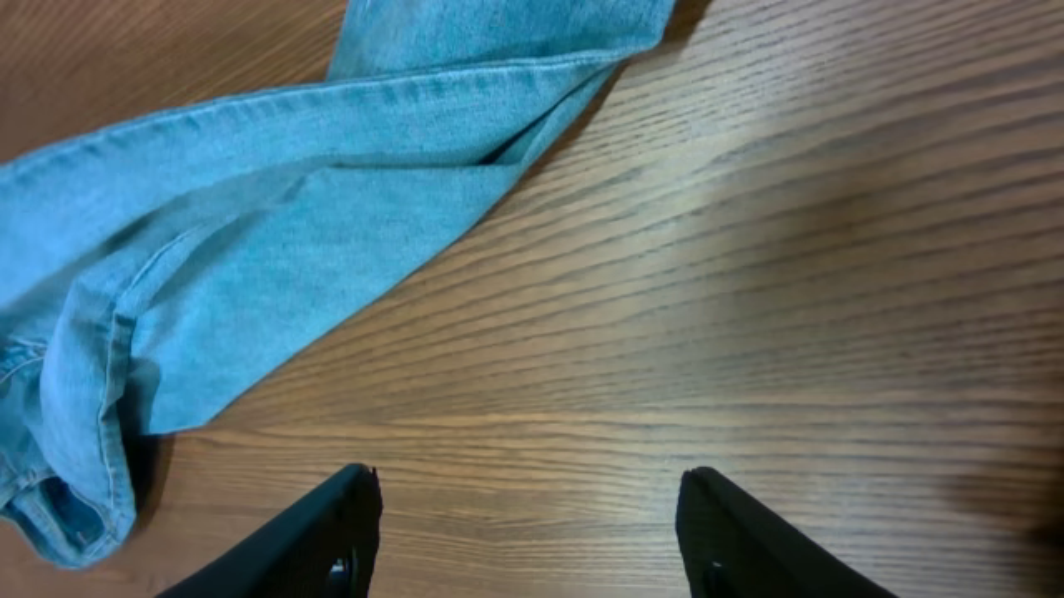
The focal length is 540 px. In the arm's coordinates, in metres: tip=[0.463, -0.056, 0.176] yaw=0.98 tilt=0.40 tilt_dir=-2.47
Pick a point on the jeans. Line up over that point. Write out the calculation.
Jeans: pixel (211, 225)
Where the gripper would land: (675, 262)
Gap right in the picture ≈ -0.277 m
Gap up in the picture ≈ 0.001 m
Picture right, in the arm's axes = (cos(yaw), sin(yaw)) = (cos(0.98), sin(0.98)) = (0.557, 0.830)
Picture up, in the arm's axes = (-sin(yaw), cos(yaw)) = (-0.830, 0.557)
Move = gap right · picture right + gap up · picture up = -0.277 · (0.557, 0.830) + 0.001 · (-0.830, 0.557) = (-0.155, -0.229) m
Target = tip + move = (0.463, -0.056) + (-0.155, -0.229) = (0.308, -0.285) m
Distance to move = √((-0.155)² + (-0.229)²) = 0.277 m
Lined up to begin with (within 0.02 m)? 0.277 ≥ 0.02, so no
